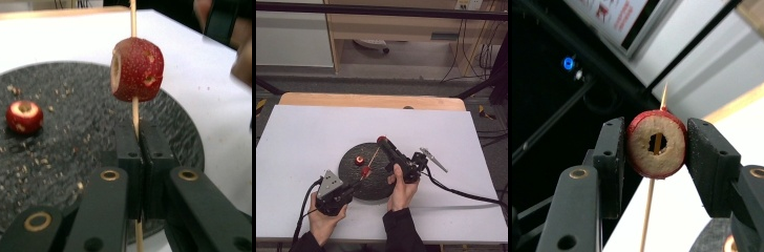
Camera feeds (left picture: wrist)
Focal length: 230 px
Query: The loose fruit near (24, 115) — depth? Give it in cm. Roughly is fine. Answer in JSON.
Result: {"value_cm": 18}
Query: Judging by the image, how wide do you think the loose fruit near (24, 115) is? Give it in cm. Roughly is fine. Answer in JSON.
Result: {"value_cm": 3}
